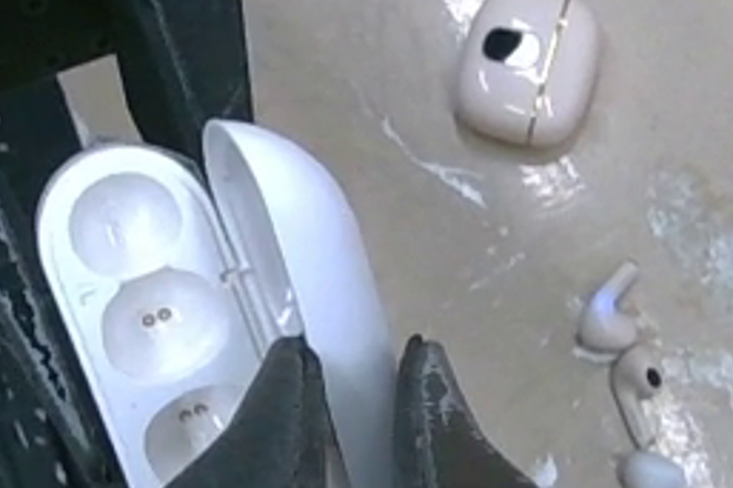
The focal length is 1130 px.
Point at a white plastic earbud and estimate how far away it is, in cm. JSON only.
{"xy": [603, 329], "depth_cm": 35.7}
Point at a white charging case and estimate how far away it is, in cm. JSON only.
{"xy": [178, 281], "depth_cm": 15.0}
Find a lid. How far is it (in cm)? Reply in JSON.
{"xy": [286, 215], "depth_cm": 14.1}
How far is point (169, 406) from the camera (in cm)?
14.9
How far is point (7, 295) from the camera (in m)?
0.148
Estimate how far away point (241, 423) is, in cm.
10.9
